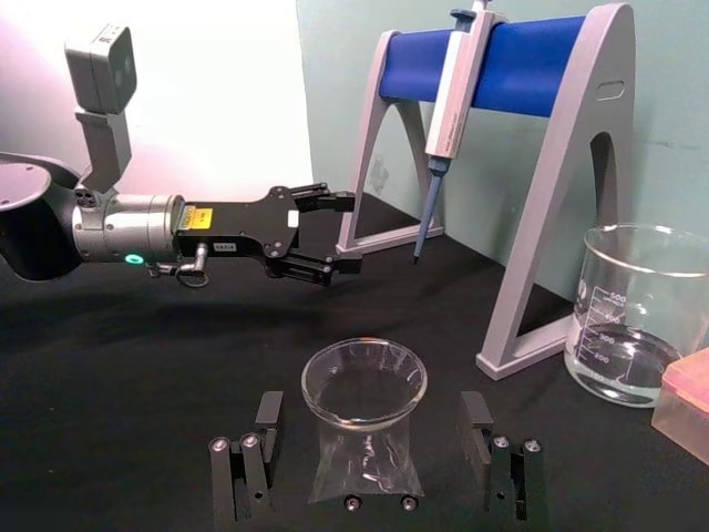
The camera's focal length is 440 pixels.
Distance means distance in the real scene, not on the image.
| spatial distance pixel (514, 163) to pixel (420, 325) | 0.22m |
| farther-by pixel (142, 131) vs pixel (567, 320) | 0.49m |
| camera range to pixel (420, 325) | 0.44m |
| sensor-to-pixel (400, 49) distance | 0.48m |
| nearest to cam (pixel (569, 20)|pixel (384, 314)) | Pixel (569, 20) |
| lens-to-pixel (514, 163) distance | 0.50m |
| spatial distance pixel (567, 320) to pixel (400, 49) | 0.33m |
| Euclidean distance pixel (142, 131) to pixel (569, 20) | 0.85m |
